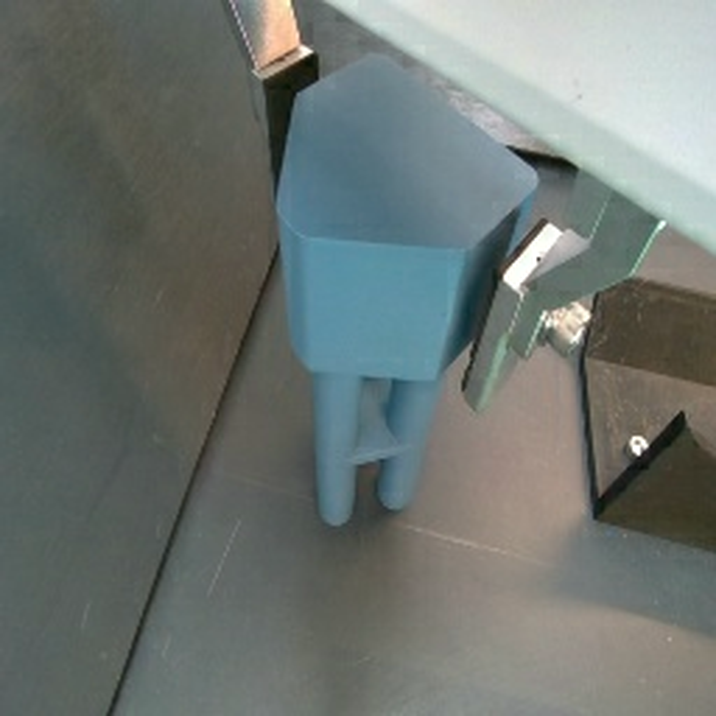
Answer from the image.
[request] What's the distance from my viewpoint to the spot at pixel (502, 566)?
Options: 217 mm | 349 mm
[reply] 217 mm
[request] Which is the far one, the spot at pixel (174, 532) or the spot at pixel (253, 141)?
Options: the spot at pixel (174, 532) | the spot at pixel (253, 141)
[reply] the spot at pixel (253, 141)
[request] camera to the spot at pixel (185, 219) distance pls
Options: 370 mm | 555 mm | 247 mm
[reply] 247 mm
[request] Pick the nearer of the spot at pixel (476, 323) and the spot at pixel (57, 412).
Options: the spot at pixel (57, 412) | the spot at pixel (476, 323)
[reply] the spot at pixel (476, 323)
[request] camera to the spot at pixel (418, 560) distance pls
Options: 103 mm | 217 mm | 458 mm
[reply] 217 mm
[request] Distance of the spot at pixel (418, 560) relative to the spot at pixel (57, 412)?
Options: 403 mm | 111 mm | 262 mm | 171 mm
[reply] 171 mm
